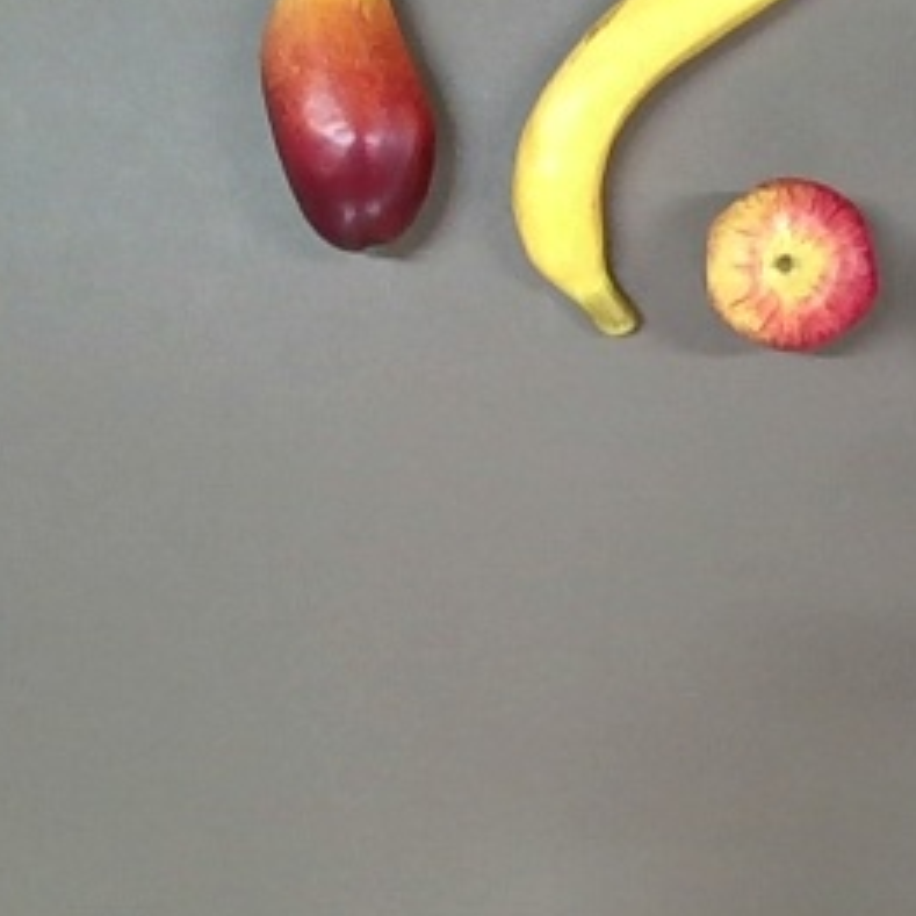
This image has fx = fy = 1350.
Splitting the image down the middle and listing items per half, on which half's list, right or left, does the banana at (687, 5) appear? right
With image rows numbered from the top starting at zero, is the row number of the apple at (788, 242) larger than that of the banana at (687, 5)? yes
